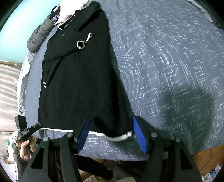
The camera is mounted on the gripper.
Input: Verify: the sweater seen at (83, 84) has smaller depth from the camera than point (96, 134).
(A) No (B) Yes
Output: (A)
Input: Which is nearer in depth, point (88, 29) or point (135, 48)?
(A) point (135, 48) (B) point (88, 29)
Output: (A)
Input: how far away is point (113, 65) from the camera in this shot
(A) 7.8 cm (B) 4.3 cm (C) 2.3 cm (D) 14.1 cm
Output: (D)
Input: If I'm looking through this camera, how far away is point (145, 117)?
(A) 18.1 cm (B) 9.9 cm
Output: (B)
